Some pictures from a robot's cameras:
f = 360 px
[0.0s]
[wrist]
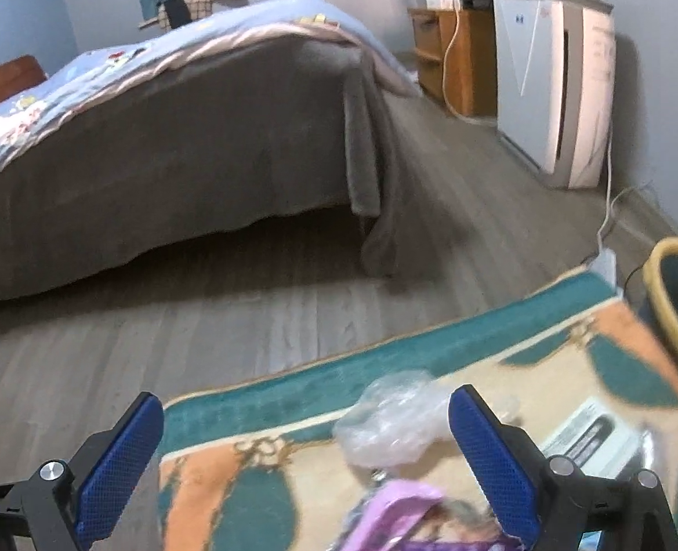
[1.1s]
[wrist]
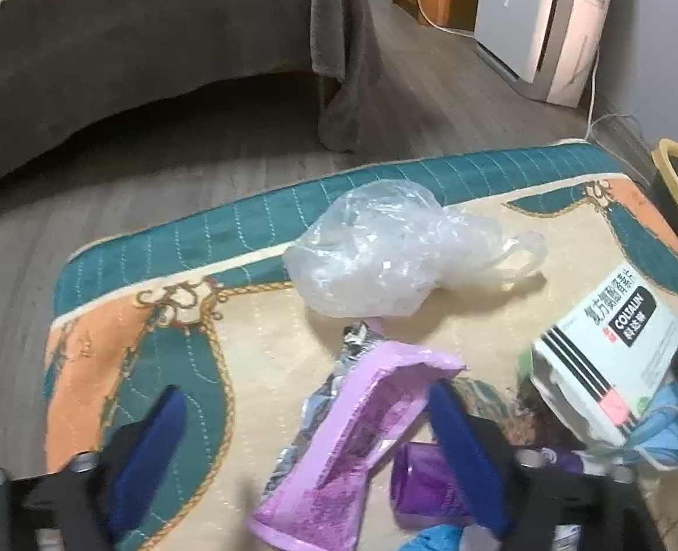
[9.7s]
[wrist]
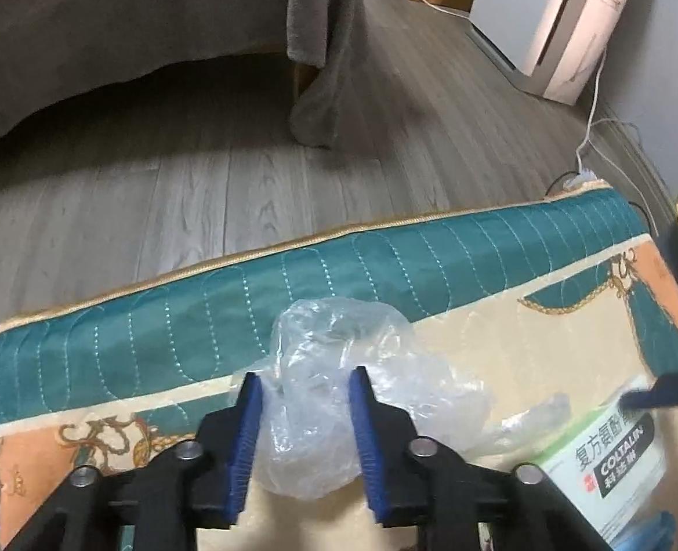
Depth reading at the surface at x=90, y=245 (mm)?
423mm
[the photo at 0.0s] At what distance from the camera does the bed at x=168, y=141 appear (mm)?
594mm
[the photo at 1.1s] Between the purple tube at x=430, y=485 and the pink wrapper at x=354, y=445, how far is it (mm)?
35mm
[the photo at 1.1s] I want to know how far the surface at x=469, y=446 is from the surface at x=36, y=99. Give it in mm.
831mm
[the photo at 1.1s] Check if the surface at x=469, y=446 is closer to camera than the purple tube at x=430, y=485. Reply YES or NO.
YES
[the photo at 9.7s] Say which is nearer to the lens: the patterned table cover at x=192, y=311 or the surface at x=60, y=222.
the patterned table cover at x=192, y=311
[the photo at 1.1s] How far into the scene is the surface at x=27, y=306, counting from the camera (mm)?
438mm
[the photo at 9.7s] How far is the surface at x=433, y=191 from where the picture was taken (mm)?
533mm
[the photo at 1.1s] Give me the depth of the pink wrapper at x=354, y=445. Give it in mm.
130mm
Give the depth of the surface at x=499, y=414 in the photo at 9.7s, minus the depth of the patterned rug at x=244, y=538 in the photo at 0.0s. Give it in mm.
-60mm
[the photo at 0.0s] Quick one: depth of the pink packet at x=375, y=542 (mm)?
193mm
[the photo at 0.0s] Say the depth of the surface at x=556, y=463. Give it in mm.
63mm
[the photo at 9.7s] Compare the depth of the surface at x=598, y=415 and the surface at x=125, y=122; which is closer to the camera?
the surface at x=598, y=415
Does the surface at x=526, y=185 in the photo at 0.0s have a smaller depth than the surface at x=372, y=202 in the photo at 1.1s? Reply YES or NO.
NO
